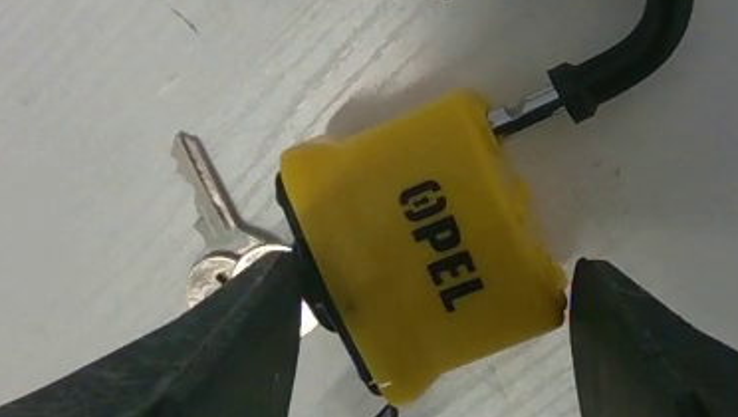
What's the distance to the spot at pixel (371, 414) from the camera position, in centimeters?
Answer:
~19.1 cm.
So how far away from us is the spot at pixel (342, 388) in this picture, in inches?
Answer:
~7.5 in.
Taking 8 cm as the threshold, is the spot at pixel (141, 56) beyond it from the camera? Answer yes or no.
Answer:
Yes.
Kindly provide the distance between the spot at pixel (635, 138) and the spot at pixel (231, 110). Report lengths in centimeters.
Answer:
~8.0 cm.
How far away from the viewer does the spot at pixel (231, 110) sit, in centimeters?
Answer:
~17.6 cm.
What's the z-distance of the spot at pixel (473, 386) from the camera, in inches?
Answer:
~7.2 in.
